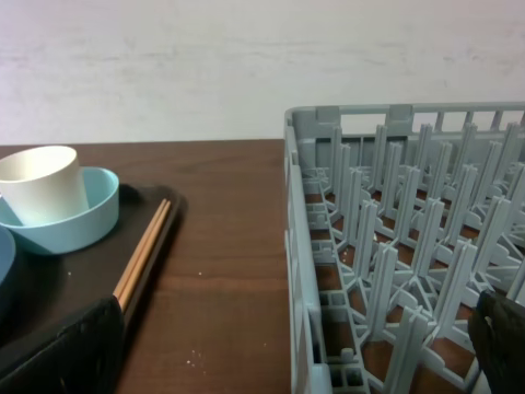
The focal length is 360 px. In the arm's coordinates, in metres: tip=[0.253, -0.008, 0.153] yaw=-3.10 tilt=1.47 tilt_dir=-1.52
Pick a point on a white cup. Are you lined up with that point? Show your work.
White cup: pixel (39, 186)
Spot straight below the gripper: below the image
Gap right in the image ≈ -0.234 m
Gap up in the image ≈ 0.216 m
Image right, in the arm's axes = (cos(yaw), sin(yaw)) = (cos(-3.10), sin(-3.10)) = (-0.999, -0.042)
Image up, in the arm's axes = (-sin(yaw), cos(yaw)) = (0.042, -0.999)
Move = gap right * image right + gap up * image up = -0.234 * (-0.999, -0.042) + 0.216 * (0.042, -0.999) = (0.243, -0.206) m
Target = tip + move = (0.253, -0.008) + (0.243, -0.206) = (0.496, -0.214) m
Distance to move = sqrt(0.243^2 + (-0.206)^2) = 0.319 m
Lined up (within 0.02 m)? 0.319 >= 0.02, so no
